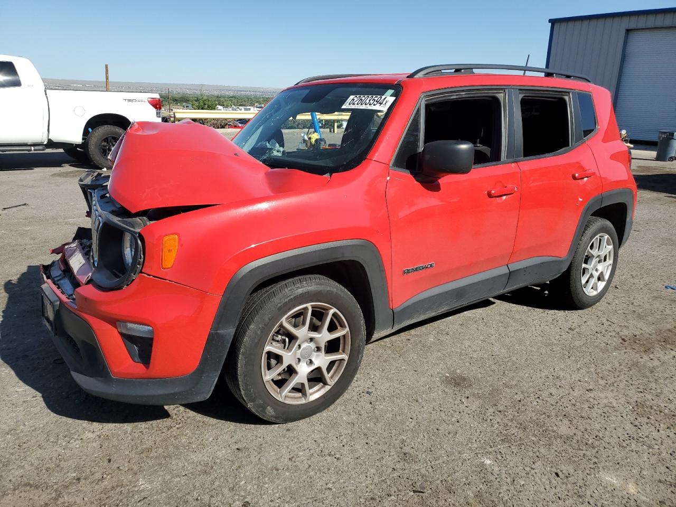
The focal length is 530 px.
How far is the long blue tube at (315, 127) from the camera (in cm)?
350.8
